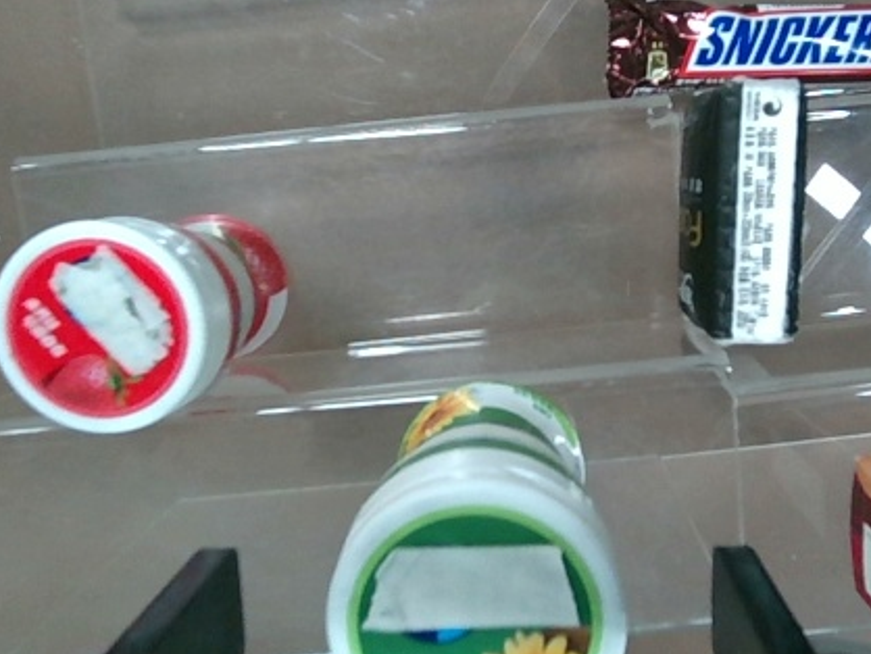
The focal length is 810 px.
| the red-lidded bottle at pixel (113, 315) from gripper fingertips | 4.4 in |
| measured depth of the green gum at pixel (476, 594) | 5.6 in |
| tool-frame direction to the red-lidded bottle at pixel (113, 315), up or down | up |
